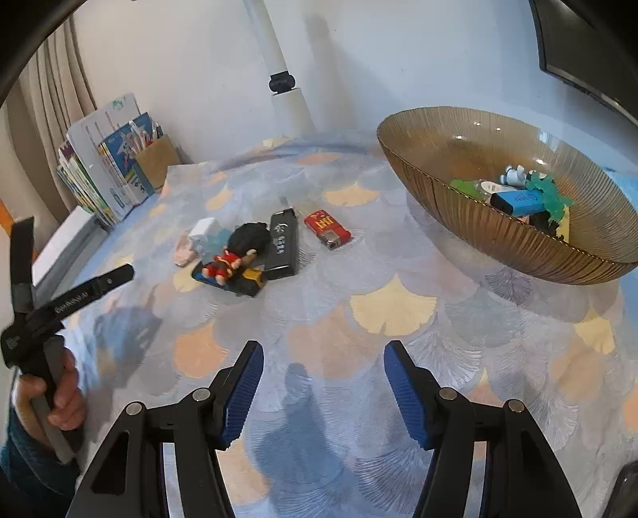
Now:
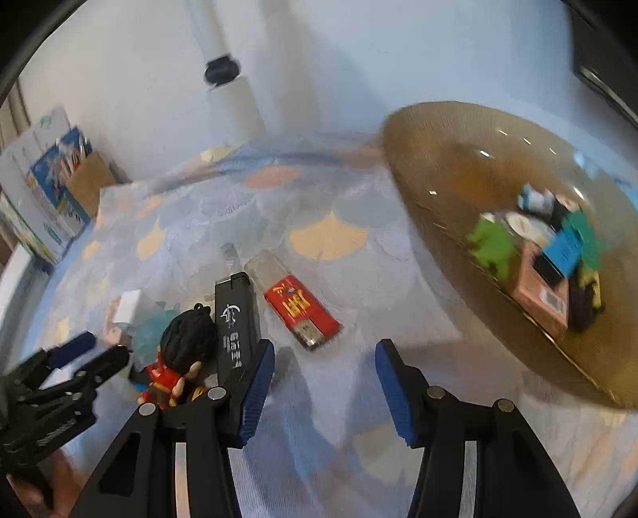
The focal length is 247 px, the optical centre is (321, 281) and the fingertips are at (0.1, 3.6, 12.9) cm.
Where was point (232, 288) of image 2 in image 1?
[283, 216]
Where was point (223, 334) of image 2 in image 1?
[273, 237]
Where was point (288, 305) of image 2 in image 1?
[319, 222]
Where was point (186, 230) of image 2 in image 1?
[250, 189]
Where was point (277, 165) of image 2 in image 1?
[321, 152]
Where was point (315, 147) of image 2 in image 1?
[350, 140]
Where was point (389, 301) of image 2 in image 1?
[388, 227]
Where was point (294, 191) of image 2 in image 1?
[332, 168]
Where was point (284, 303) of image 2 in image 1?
[316, 222]
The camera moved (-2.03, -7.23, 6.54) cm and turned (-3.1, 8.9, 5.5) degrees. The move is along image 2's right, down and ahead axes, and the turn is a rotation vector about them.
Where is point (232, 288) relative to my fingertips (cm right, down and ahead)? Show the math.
In image 1: (283, 216)
Lens distortion: small
Without the rotation = (283, 216) rotated by (3.1, -8.9, -5.5) degrees = (234, 205)
Disparity in y = 205 - 288 = -83 px
Pixels from centre = 205 - 281 = -76 px
Depth = (focal length * move down - pixels from centre * move ahead) / disparity = (247 * (-7.23) - (-76) * 6.54) / (-83) = (-1785.81 - (-497.04)) / (-83) = -1288.77 / (-83) = 15.5 cm
Right of the camera ~ -5.9 cm
Down from the camera ~ 0.5 cm
Offset = (right, down, depth) - fingertips = (-5.9, 0.5, 15.5) - (0.1, 3.6, 12.9) = (-6.0, -3.1, 2.6) cm
Between the fingers? no
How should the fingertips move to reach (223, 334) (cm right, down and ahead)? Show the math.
In image 1: (273, 237)
Lens distortion: small
Without the rotation = (273, 237) rotated by (3.1, -8.9, -5.5) degrees = (226, 228)
Disparity in y = 228 - 334 = -106 px
Pixels from centre = 228 - 281 = -53 px
Depth = (focal length * move down - pixels from centre * move ahead) / disparity = (247 * (-7.23) - (-53) * 6.54) / (-106) = (-1785.81 - (-346.62)) / (-106) = -1439.19 / (-106) = 13.6 cm
Right of the camera ~ -5.9 cm
Down from the camera ~ 3.2 cm
Offset = (right, down, depth) - fingertips = (-5.9, 3.2, 13.6) - (0.1, 3.6, 12.9) = (-6.0, -0.4, 0.7) cm
Between the fingers? no
